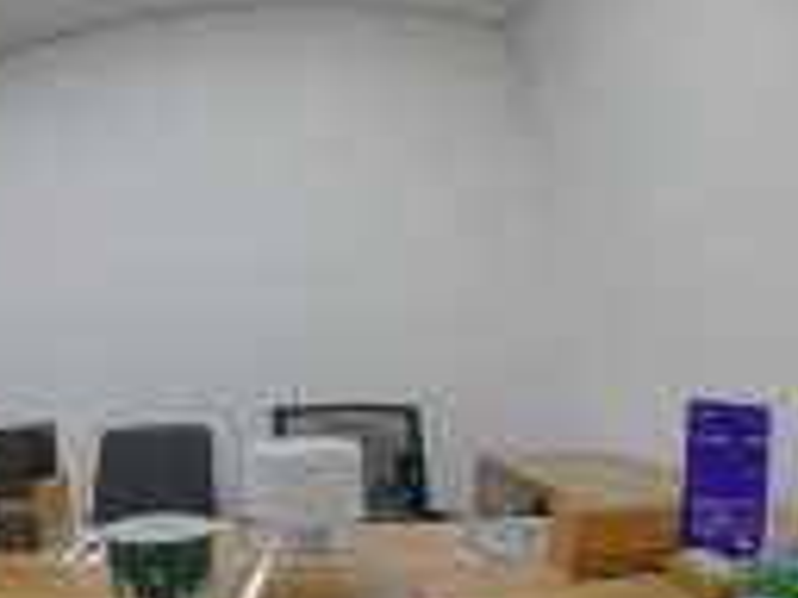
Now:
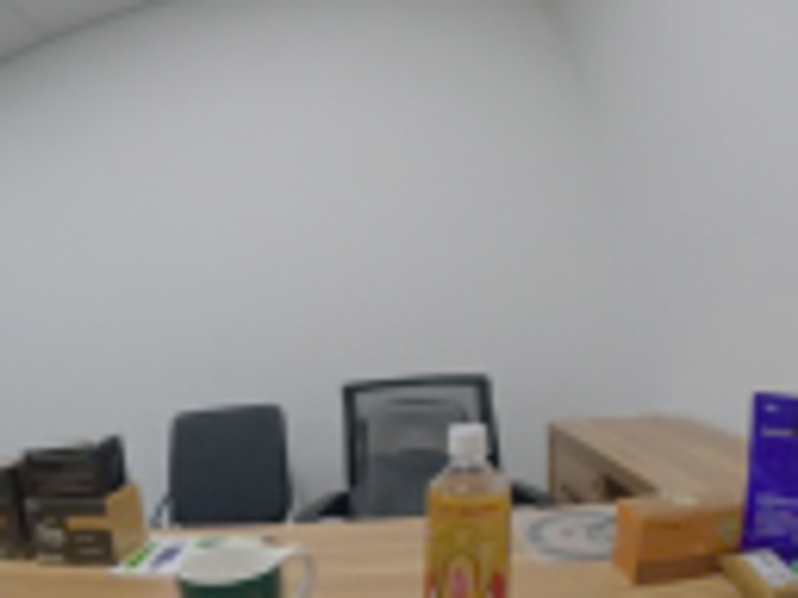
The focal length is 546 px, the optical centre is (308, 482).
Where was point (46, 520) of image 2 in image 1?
out of view
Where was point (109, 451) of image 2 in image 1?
[42, 435]
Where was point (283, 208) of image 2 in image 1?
[228, 231]
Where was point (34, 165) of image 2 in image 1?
out of view
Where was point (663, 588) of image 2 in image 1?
[602, 584]
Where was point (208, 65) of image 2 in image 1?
[173, 84]
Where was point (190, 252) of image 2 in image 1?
[132, 267]
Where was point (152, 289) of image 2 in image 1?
[92, 302]
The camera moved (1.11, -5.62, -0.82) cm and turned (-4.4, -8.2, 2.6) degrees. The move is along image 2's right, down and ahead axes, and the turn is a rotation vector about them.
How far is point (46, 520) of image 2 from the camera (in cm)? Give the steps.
Same point in image 1: out of view, so can't triangulate
Depth by eye ≈ 68.1 cm
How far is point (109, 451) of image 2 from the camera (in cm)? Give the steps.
Same point in image 1: (42, 435)
Lens distortion: too large to triangulate
Depth by eye ≈ 66.4 cm
